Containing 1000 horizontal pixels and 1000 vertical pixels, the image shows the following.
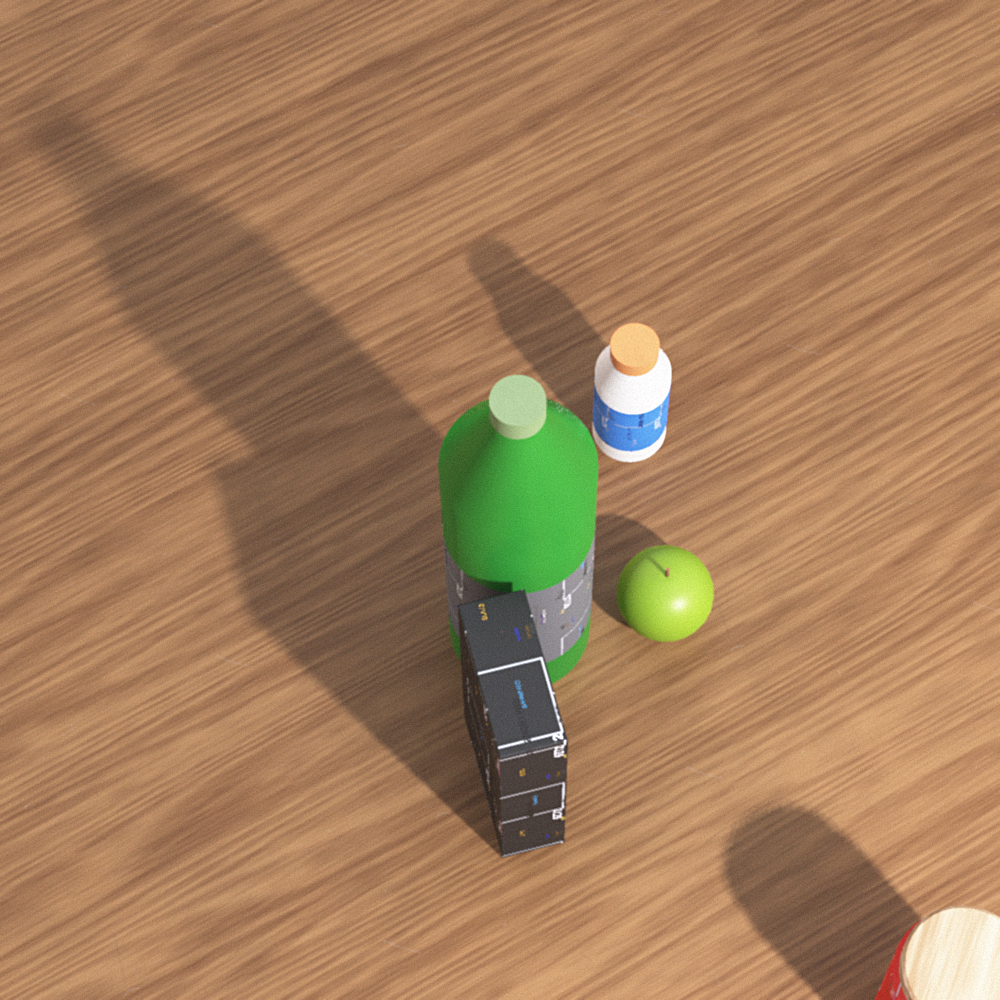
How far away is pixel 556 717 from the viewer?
1.53 m

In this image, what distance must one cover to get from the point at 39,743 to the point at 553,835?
322mm

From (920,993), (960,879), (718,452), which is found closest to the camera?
(920,993)

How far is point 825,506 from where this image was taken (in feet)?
5.83

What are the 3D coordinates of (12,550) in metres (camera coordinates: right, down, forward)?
(-0.309, 0.032, 1.770)

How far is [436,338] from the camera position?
1831mm

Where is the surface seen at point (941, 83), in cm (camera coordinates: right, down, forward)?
(30.2, -28.5, 191.0)

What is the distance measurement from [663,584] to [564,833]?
16.2cm

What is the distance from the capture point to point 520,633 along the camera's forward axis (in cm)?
154.8

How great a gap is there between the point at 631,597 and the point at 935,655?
7.72 inches

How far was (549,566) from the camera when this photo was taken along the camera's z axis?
156.0 cm

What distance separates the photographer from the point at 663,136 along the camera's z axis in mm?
1894

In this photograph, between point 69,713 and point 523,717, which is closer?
point 523,717

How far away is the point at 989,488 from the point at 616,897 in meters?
0.36

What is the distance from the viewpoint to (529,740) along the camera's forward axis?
152.2 centimetres

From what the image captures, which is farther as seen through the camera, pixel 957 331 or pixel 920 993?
pixel 957 331

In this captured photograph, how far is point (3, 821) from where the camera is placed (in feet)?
5.56
